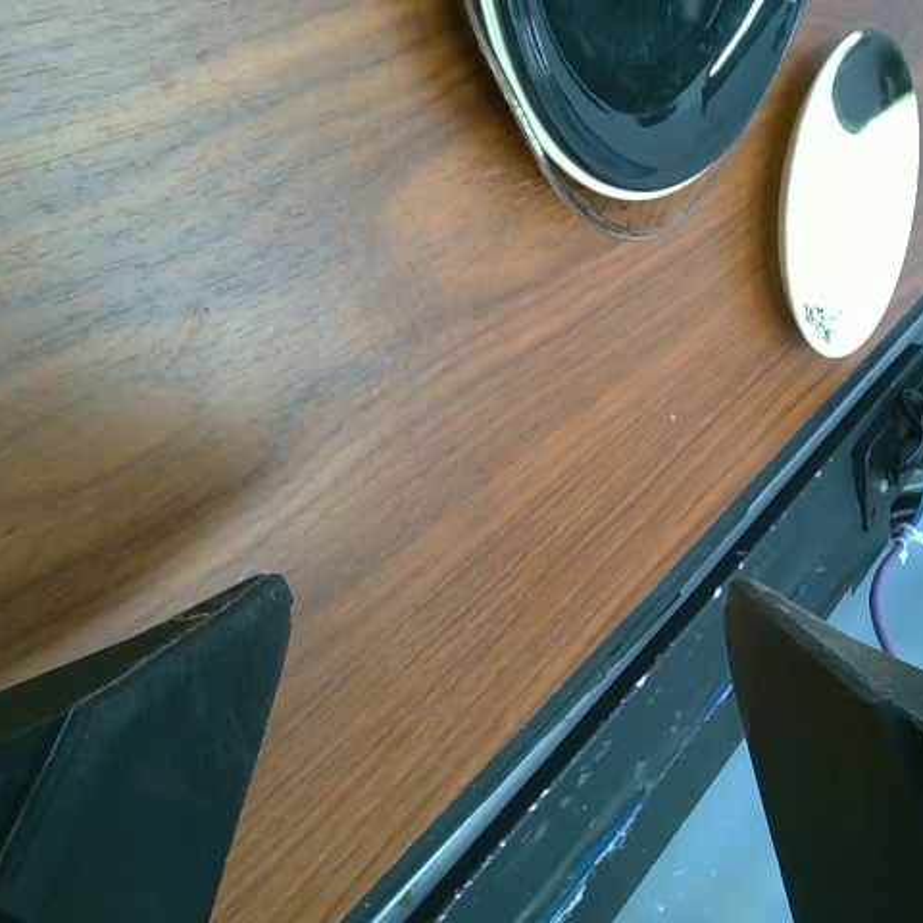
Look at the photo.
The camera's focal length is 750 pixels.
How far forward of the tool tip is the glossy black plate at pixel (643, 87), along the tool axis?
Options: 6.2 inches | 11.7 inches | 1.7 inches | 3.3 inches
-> 6.2 inches
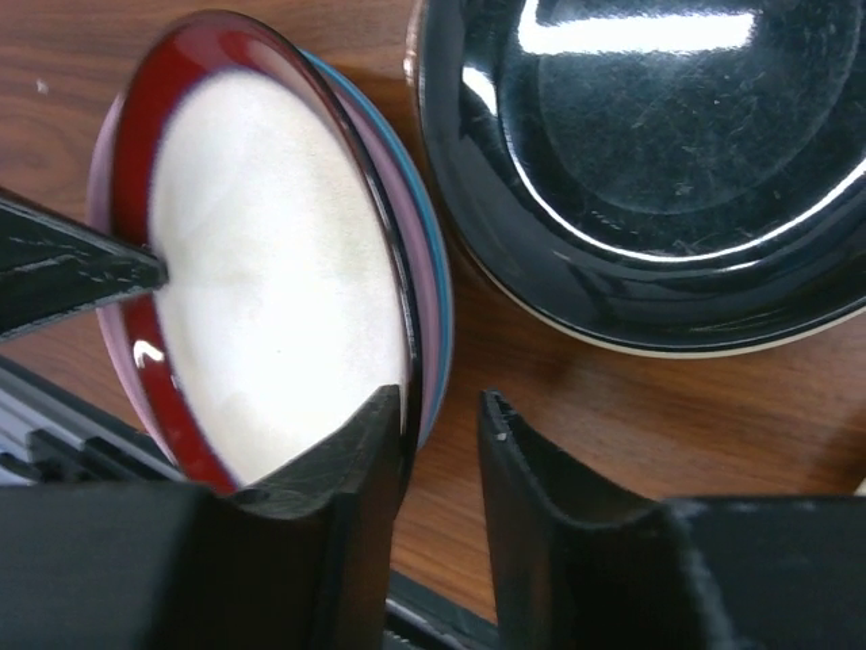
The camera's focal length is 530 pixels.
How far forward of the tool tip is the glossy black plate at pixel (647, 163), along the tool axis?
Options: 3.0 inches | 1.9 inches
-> 1.9 inches
